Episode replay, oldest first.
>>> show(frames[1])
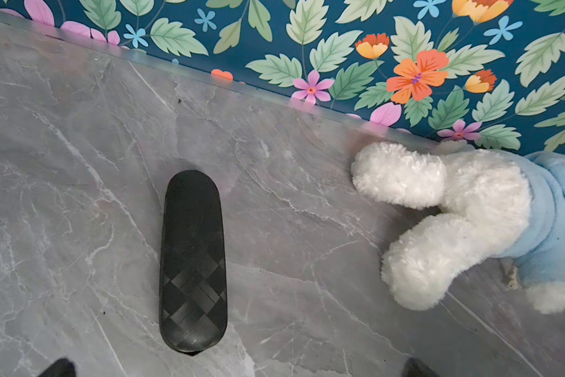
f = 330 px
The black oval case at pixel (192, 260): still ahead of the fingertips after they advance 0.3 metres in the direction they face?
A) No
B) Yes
A) No
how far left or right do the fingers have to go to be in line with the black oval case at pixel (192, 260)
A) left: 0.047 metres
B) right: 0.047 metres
A) left: 0.047 metres
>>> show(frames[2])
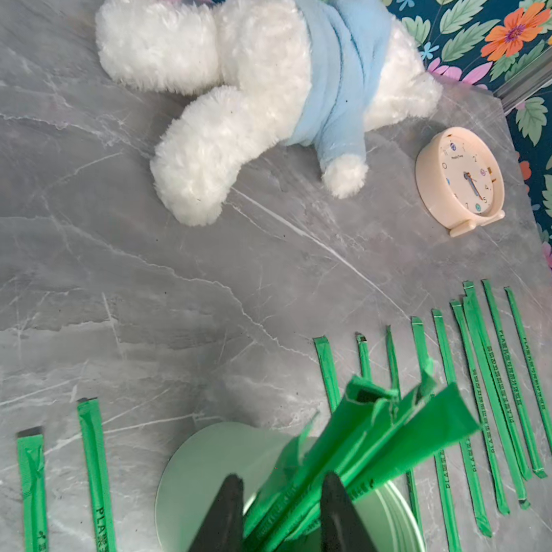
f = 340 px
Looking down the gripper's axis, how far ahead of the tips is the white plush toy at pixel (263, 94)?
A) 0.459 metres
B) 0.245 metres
B) 0.245 metres
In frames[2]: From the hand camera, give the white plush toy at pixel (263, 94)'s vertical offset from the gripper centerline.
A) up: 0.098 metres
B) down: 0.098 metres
A) up: 0.098 metres
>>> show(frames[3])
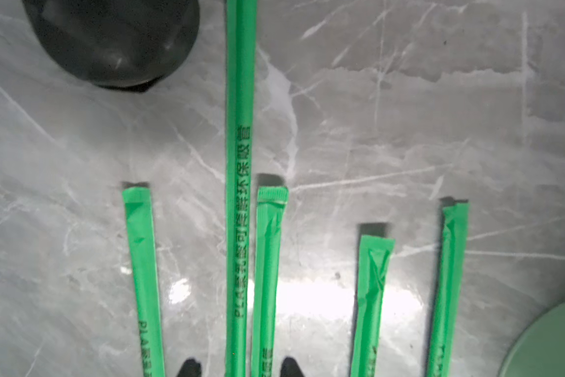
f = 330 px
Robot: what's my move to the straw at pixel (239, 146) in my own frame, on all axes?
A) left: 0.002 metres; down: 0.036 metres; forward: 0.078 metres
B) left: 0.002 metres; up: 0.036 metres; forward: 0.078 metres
B) left: 0.002 metres; up: 0.036 metres; forward: 0.078 metres
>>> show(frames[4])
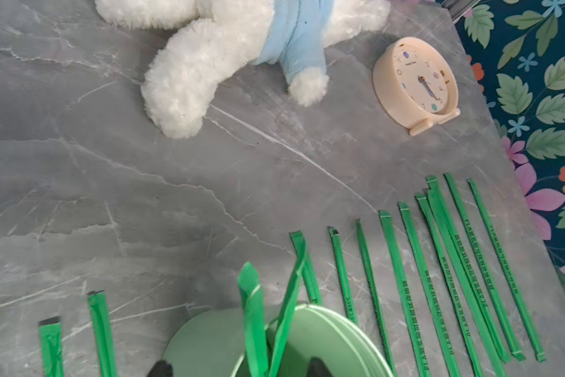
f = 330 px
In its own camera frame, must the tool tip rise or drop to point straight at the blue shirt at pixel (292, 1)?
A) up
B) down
A) up
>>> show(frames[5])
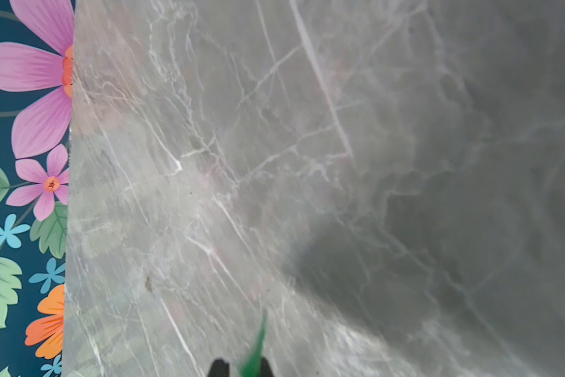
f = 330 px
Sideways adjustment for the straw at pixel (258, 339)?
Right: 0.005 metres
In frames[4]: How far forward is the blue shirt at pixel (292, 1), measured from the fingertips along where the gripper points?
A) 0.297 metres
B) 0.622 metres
A) 0.297 metres
